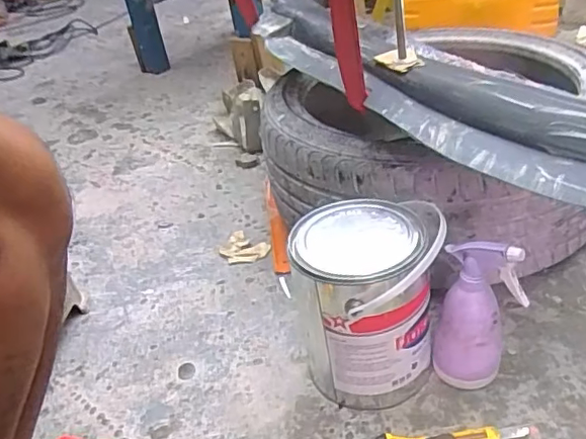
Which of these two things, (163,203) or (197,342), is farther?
(163,203)

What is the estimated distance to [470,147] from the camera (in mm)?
621

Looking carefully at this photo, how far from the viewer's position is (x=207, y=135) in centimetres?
147.2

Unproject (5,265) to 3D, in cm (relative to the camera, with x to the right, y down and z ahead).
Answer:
(-20.0, 3.3, 41.6)

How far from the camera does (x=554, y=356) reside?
2.372 ft

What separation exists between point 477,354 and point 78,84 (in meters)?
1.743

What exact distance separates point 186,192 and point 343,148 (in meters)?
0.535

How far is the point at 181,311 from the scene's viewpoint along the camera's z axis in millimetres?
913

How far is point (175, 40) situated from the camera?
7.878ft

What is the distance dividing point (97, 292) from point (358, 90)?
56.3 cm

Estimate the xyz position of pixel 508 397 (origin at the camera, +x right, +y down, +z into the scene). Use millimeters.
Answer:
(267, 220, 683)

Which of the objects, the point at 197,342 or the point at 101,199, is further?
the point at 101,199

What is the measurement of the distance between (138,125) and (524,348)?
118.9 cm

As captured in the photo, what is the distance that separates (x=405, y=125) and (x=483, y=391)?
0.344 m

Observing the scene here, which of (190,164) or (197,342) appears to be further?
(190,164)

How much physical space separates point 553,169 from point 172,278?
653 mm

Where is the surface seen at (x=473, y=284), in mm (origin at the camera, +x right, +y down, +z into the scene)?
(207, 75, 642)

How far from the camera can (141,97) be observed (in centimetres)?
178.4

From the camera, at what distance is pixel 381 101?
2.390 ft

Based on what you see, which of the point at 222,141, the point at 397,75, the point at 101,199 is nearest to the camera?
the point at 397,75

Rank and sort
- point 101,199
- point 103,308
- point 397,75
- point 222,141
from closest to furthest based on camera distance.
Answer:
point 397,75 < point 103,308 < point 101,199 < point 222,141

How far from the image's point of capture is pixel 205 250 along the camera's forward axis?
1.047 m

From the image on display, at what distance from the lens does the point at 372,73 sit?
0.748 m
